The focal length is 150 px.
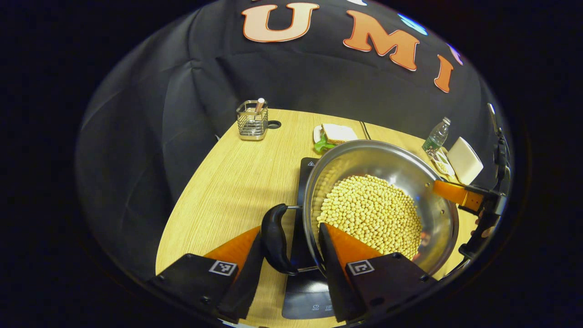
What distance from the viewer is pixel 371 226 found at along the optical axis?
0.165 m

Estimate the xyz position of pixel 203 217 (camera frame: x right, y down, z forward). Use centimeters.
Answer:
(-14.6, 9.8, 19.3)

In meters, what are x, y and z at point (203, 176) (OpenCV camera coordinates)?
(-0.180, 0.024, 0.255)

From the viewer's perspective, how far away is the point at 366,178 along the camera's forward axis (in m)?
0.232

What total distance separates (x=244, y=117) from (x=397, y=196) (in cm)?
38.6

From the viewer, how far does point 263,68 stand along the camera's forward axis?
16.09 inches

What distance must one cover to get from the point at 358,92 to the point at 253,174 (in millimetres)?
493

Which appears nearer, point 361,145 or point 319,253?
point 319,253

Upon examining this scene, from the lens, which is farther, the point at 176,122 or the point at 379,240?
the point at 176,122

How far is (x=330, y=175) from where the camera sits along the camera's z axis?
0.207m

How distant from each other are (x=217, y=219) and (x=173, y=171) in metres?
0.499

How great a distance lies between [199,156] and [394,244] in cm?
81.4

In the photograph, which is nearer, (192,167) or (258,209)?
(258,209)

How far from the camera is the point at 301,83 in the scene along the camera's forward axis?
17.80 inches

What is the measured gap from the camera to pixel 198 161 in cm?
63.1

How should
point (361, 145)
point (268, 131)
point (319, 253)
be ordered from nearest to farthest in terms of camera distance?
point (319, 253), point (361, 145), point (268, 131)

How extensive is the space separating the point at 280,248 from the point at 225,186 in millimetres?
185

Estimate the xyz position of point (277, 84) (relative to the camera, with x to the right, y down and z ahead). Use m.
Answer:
(-0.056, -0.346, 0.463)

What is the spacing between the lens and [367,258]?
0.229 feet

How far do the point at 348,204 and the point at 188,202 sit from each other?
0.873 feet

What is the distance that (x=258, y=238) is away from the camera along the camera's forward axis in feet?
0.378

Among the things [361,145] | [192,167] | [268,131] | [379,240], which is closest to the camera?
[379,240]

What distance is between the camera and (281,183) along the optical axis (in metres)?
0.274
